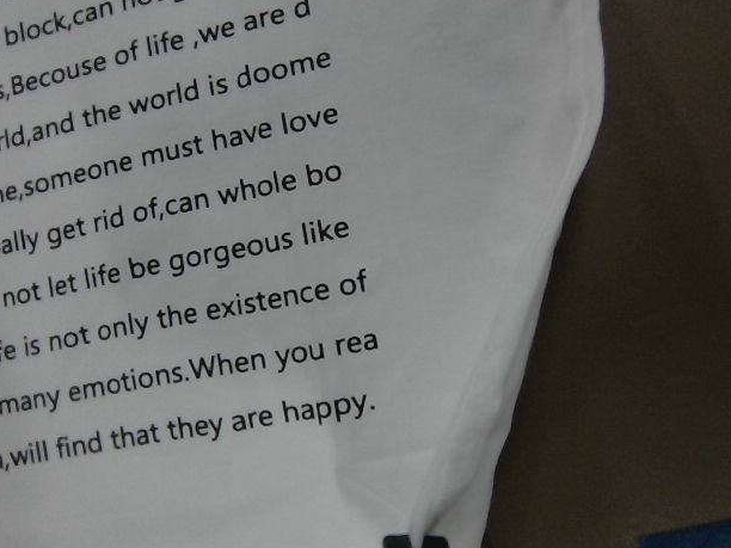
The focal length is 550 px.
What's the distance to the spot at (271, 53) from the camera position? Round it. 9 inches
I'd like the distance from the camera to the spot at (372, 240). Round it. 8 inches
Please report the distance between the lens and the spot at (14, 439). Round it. 9 inches
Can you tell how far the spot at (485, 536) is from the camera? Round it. 8 inches
